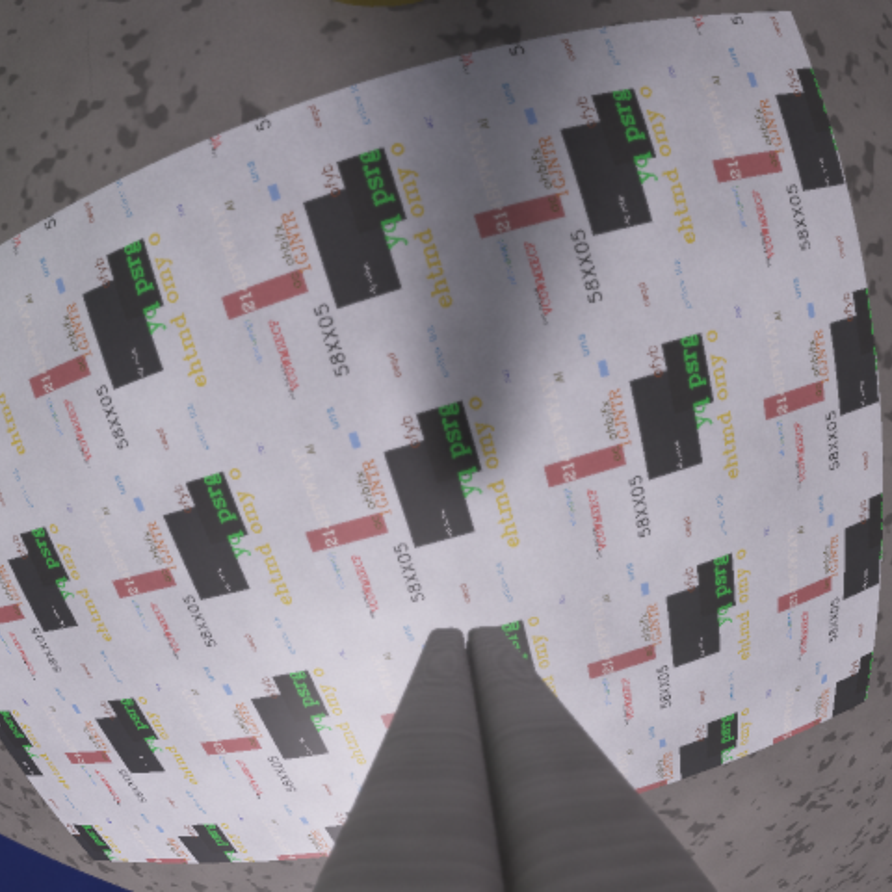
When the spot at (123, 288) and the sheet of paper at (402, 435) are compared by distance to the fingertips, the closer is the sheet of paper.
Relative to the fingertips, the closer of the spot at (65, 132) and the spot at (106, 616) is the spot at (106, 616).
